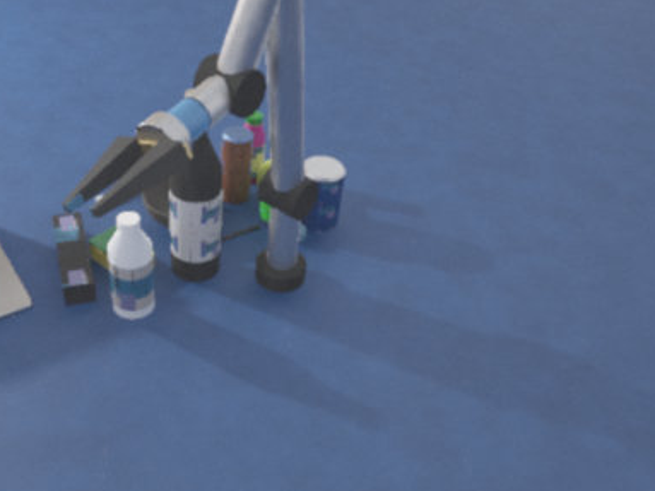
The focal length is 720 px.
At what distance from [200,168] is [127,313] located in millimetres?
236

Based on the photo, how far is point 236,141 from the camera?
117.6 centimetres

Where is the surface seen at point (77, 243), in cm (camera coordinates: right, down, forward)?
(-38.1, -0.3, 107.0)

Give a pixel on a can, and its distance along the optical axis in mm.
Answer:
[236, 165], 1203 mm

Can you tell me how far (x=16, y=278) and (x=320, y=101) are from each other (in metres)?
0.807

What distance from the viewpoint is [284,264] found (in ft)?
3.539

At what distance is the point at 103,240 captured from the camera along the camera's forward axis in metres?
1.089

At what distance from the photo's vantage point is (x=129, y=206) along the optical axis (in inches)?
48.13

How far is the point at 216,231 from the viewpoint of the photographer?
41.58 inches

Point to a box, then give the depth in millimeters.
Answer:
(74, 259), 1043 millimeters

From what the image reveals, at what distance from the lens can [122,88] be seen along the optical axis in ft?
5.090

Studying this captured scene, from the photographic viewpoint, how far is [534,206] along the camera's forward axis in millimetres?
1363

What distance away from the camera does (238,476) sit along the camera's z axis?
0.844 m

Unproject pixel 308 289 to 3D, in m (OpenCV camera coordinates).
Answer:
(-0.030, 0.068, 1.111)
